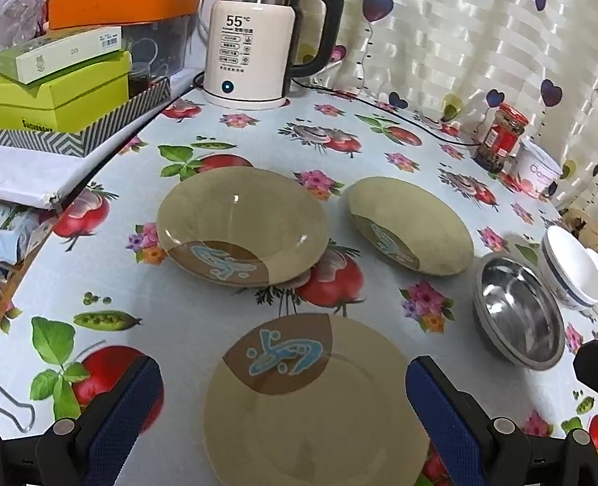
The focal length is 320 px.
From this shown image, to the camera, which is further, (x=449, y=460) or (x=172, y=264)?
(x=172, y=264)

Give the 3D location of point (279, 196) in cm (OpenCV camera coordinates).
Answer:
(-1.9, -4.5, 30.5)

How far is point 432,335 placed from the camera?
244mm

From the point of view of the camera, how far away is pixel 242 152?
37.1cm

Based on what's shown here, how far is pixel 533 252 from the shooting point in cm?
37.7

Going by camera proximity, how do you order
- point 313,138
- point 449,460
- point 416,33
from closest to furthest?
point 449,460 < point 313,138 < point 416,33

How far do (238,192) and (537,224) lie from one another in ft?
1.649

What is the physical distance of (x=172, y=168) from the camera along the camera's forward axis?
1.077 feet

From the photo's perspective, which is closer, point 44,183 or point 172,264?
point 172,264

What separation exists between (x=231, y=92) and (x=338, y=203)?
0.263 meters

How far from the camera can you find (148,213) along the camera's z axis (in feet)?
0.906

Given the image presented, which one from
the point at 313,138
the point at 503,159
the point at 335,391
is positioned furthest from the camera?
the point at 503,159

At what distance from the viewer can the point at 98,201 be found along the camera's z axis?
0.273m

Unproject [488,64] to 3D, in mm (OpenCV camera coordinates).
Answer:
(392, -374, 491)

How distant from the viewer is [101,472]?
0.174 ft

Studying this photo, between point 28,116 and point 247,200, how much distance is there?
362 mm

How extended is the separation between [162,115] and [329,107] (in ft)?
0.965

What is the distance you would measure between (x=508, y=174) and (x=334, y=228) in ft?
1.660

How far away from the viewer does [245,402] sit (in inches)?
6.88

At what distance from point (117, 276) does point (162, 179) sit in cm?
13.2

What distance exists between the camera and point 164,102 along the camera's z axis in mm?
472

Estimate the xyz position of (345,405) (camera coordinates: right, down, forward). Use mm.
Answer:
(32, 106, 188)

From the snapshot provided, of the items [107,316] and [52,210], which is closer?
[107,316]
